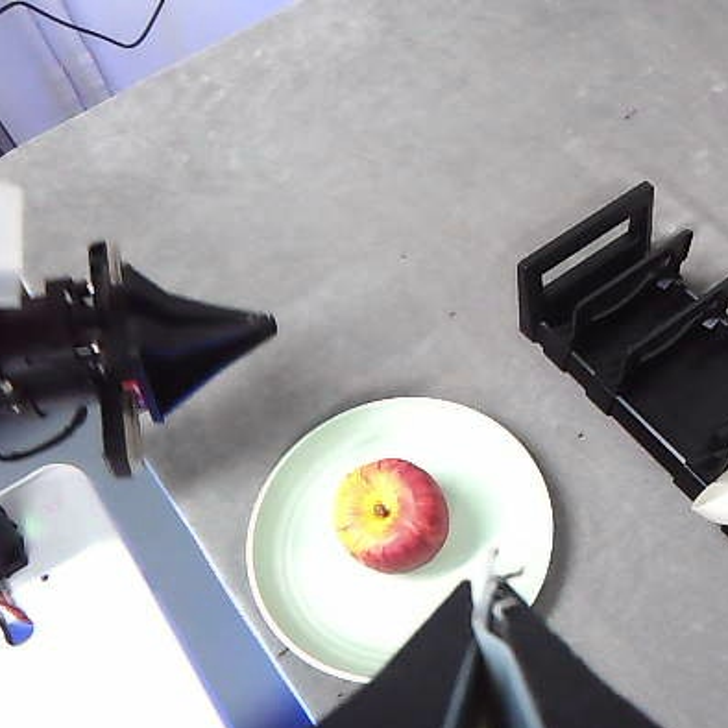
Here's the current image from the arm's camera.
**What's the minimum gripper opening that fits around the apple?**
approximately 2.8 inches

